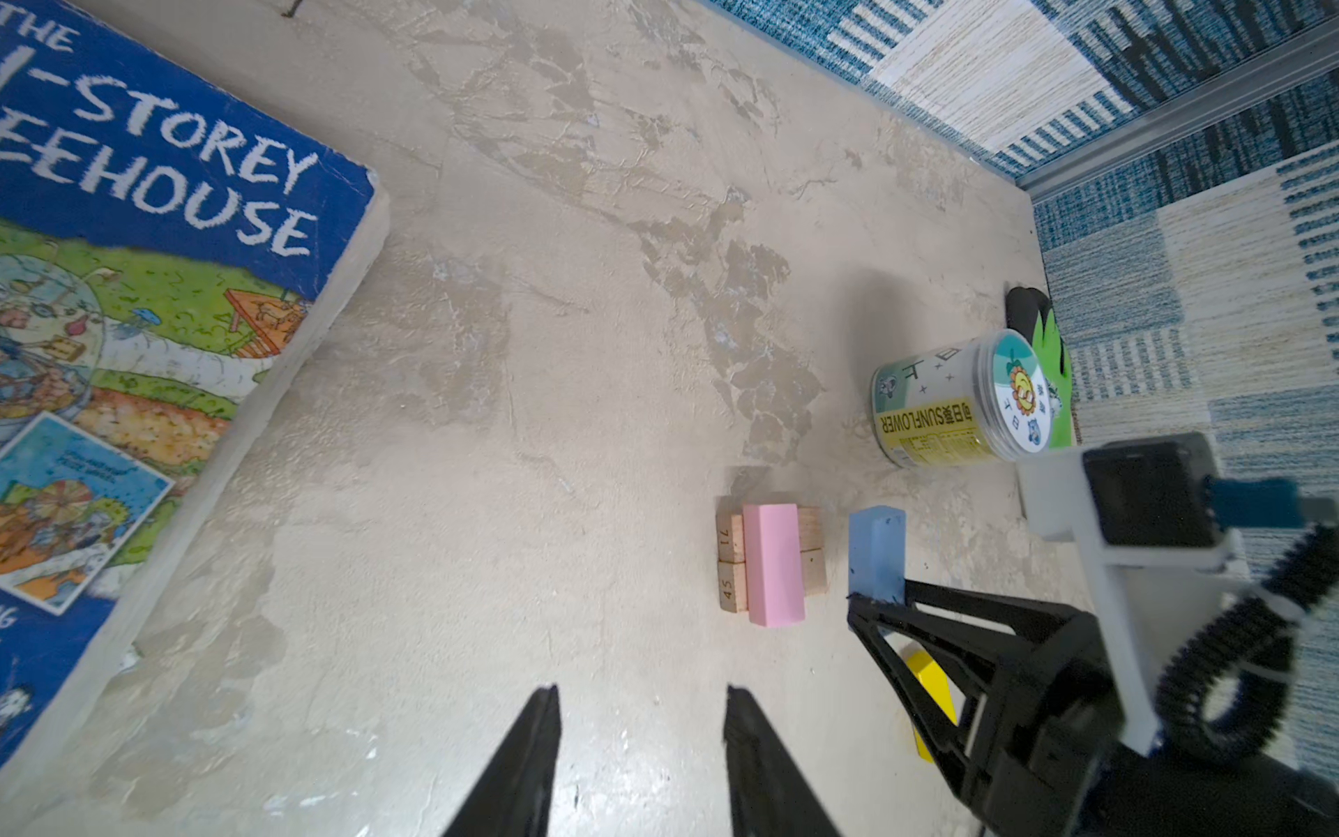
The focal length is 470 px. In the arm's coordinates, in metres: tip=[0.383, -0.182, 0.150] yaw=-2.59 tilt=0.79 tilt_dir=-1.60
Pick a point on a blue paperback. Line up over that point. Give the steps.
Blue paperback: pixel (144, 238)
Going straight down, the gripper lands at: (490, 575)
Gap right in the image ≈ -0.118 m
Gap up in the image ≈ 0.109 m
Image right, in the arm's axes = (cos(yaw), sin(yaw)) = (cos(-2.59), sin(-2.59)) = (-0.852, -0.524)
Image up, in the arm's axes = (-sin(yaw), cos(yaw)) = (0.524, -0.852)
Move = gap right · image right + gap up · image up = -0.118 · (-0.852, -0.524) + 0.109 · (0.524, -0.852) = (0.158, -0.031) m
Goal = tip + move = (0.383, -0.182) + (0.158, -0.031) = (0.541, -0.213) m
Distance to move = √(0.158² + (-0.031)²) = 0.161 m
Lined up before the move (within 0.02 m)? 0.161 ≥ 0.02, so no
